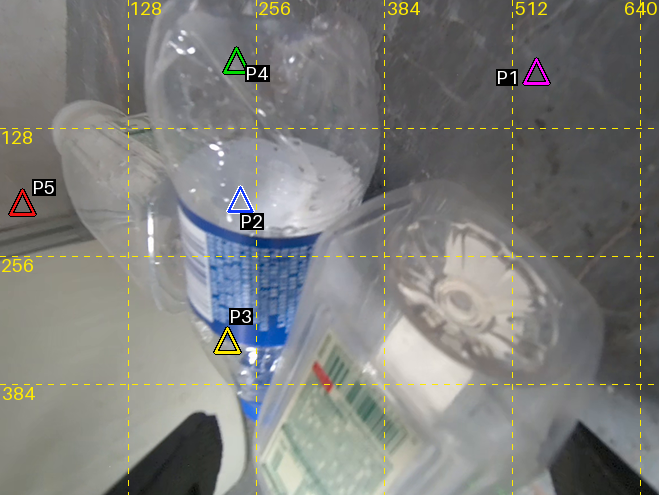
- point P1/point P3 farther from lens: point P3
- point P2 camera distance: 0.102 m
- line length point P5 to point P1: 0.616 m
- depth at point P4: 0.091 m
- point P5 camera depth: 0.532 m
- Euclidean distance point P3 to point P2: 0.049 m
